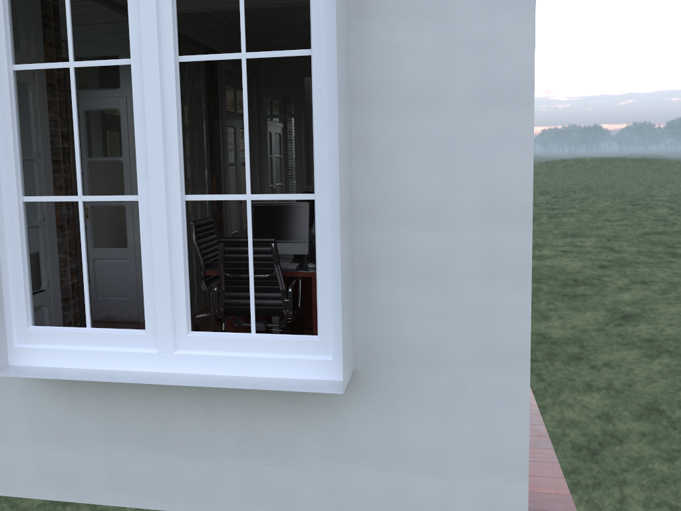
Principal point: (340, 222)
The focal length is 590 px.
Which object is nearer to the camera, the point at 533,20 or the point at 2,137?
the point at 533,20

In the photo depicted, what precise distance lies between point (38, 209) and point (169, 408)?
6.49ft

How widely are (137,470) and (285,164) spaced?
23.5 feet

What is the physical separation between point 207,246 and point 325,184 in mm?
3428

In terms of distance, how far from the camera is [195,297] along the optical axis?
6.14 meters

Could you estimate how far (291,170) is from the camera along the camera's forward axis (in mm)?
9740

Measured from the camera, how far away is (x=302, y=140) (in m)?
7.95

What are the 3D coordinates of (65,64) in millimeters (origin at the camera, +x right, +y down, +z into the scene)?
(-1124, -647, 2407)

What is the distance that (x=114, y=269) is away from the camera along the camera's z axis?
5.77 meters

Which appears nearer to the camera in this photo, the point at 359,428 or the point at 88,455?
the point at 359,428

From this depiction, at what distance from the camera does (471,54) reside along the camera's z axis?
7.28 ft

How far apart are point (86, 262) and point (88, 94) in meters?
3.65

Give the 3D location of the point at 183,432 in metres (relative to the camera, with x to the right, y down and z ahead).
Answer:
(-0.69, 0.93, 2.60)

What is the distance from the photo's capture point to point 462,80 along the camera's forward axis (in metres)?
2.24

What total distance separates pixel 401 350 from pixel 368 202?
0.61 meters

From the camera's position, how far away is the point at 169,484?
2641 mm

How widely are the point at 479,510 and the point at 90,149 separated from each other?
4.81 meters

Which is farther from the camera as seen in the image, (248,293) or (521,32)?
(248,293)

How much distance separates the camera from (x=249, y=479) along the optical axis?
8.43 ft

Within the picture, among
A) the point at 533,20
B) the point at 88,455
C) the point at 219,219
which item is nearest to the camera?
the point at 533,20

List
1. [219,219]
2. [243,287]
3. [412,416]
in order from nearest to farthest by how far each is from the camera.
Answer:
[412,416]
[243,287]
[219,219]

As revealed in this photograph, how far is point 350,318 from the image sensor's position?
7.66 ft

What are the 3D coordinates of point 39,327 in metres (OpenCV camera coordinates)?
(-1.30, 0.45, 2.55)
